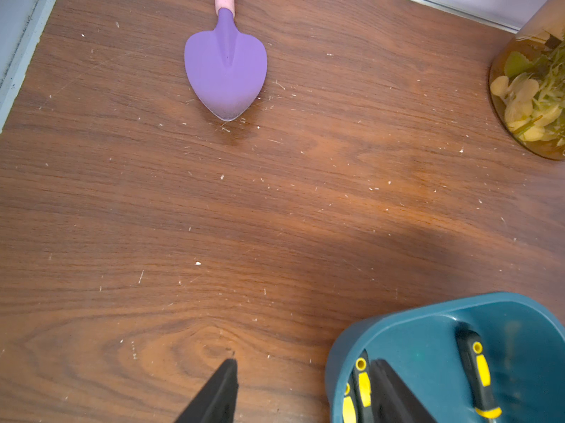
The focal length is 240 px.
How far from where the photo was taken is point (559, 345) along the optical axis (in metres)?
0.134

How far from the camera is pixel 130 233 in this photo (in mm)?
195

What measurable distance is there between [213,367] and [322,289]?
0.099 metres

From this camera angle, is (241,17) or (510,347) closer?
(510,347)

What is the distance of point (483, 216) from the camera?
226 millimetres

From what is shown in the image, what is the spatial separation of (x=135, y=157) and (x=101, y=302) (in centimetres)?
10.9

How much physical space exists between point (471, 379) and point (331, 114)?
0.253 meters

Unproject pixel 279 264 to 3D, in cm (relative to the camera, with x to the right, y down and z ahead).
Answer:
(-0.1, 4.2, 19.7)

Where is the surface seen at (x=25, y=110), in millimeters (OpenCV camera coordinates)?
(-205, -76, 217)

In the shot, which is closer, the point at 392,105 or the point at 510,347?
the point at 510,347

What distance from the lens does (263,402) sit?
16.9 cm

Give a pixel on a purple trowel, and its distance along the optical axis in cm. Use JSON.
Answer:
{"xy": [226, 69], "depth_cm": 23.1}

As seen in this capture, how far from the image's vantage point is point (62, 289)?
0.596 feet

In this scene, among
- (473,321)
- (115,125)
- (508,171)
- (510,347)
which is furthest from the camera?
(508,171)

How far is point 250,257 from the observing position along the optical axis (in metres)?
0.197

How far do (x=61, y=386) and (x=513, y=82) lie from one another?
1.519 feet

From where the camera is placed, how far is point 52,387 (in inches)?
6.49

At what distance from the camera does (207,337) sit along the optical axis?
0.586 feet
